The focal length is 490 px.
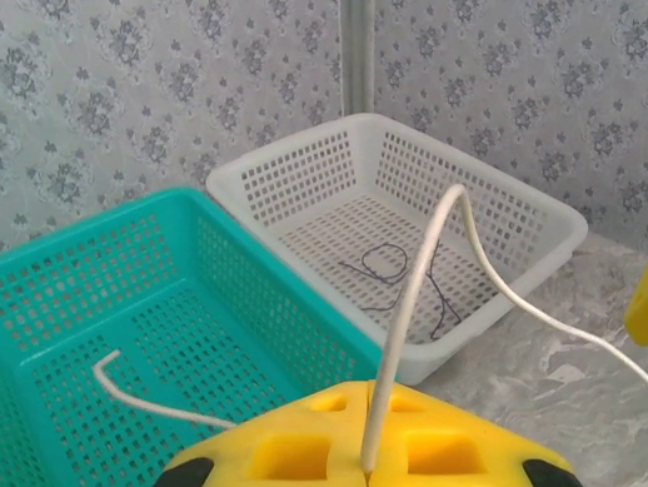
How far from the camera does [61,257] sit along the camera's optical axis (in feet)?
1.623

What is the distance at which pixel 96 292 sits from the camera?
0.526 m

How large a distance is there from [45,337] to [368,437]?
0.529 metres

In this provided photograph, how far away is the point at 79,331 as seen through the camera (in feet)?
1.727

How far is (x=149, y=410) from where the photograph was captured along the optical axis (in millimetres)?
453

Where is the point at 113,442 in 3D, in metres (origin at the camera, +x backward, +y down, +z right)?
(-0.434, 0.168, -0.178)

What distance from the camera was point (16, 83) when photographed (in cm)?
50.1

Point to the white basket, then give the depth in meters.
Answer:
(280,152), 0.609 meters

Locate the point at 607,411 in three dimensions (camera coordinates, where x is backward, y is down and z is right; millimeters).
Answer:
(-426, 151, 255)

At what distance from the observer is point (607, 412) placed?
426mm

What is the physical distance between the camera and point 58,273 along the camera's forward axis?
497mm

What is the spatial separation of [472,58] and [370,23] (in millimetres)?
187

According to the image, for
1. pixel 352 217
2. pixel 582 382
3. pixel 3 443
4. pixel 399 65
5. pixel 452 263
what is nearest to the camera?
pixel 3 443

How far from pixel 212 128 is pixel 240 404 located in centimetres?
39.6

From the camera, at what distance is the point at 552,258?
42.8 cm

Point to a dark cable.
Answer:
(392, 281)

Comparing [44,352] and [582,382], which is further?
[44,352]

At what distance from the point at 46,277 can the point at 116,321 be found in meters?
0.083

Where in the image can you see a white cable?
(453, 192)

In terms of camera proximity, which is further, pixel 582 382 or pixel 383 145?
pixel 383 145
